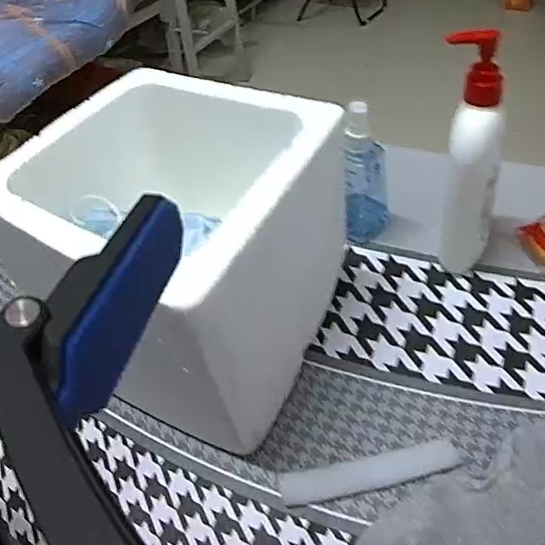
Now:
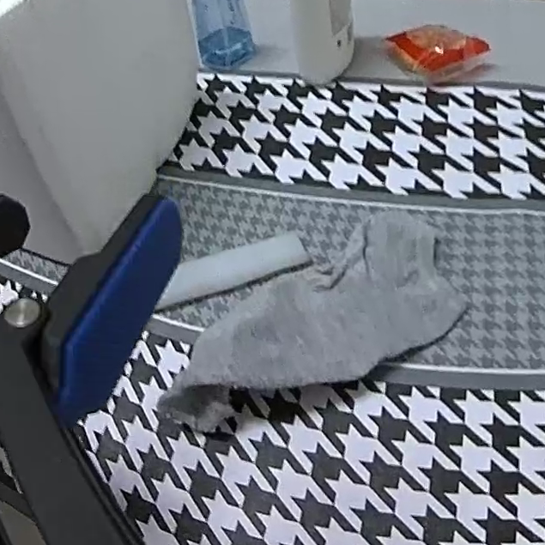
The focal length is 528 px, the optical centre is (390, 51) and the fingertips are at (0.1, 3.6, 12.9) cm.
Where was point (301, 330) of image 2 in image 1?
[460, 531]
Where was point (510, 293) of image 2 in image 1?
out of view
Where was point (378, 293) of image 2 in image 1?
[522, 498]
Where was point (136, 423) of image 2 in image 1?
out of view
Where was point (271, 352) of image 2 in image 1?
out of view
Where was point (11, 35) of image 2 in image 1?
[212, 302]
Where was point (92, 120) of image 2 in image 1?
[267, 341]
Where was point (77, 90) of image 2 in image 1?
[260, 322]
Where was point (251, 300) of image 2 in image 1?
[413, 503]
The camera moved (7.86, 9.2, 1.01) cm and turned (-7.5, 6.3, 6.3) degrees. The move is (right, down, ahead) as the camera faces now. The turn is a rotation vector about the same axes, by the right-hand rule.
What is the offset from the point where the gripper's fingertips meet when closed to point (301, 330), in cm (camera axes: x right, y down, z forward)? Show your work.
In image 1: (460, 531)
Lens distortion: too large to triangulate
Depth ≈ 21.3 cm
Right of the camera ≈ -4.0 cm
Down from the camera ≈ 12.7 cm
Offset = (right, down, depth) − fingertips = (-4.0, 12.7, 21.3) − (0.1, 3.6, 12.9) = (-4.1, 9.1, 8.4) cm
Between the fingers? no
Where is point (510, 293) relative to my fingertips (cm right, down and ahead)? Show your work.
In image 1: out of view, so can't triangulate
Depth ≈ 23.6 cm
Right of the camera ≈ 5.9 cm
Down from the camera ≈ 11.9 cm
Offset = (right, down, depth) − fingertips = (5.9, 11.9, 23.6) − (0.1, 3.6, 12.9) = (5.8, 8.3, 10.7) cm
Between the fingers? no
